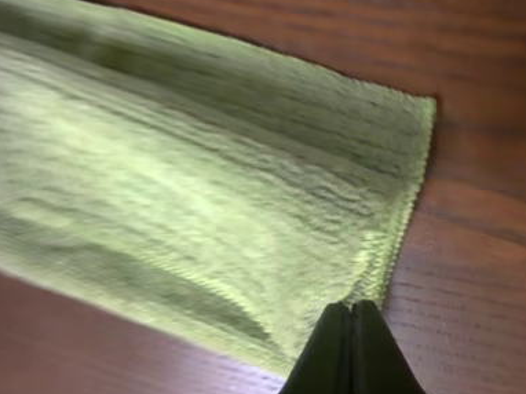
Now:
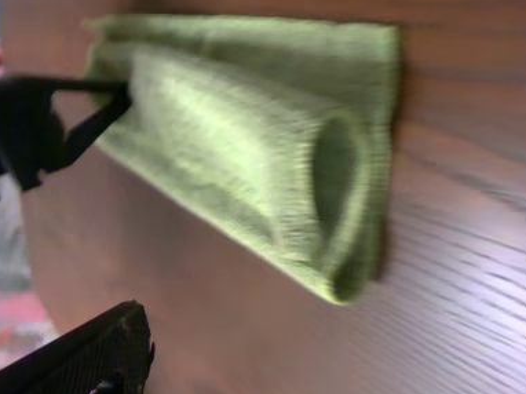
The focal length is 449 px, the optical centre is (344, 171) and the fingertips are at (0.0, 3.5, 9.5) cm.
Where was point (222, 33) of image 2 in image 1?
[128, 35]
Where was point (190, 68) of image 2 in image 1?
[91, 85]
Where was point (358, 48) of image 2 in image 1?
[390, 113]
